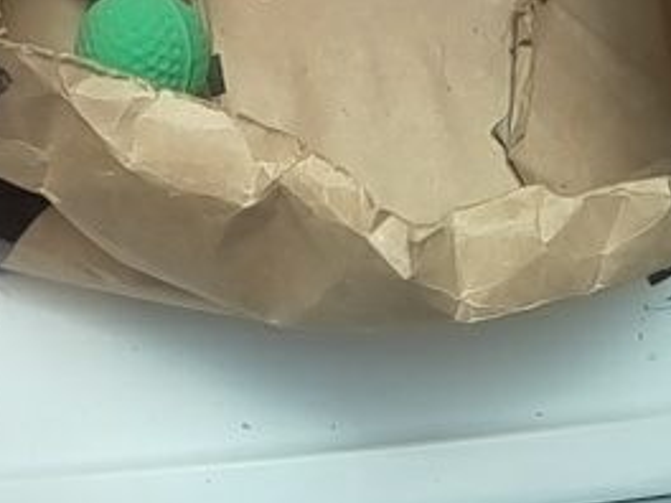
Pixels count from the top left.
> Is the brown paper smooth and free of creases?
No, the brown paper is creased and crumpled.
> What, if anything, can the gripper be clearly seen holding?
Nothing that can be clearly seen
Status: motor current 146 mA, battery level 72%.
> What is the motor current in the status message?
The motor current is 146 mA.
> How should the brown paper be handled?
Gently, so it doesn't tear
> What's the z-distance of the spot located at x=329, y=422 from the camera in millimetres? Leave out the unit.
282
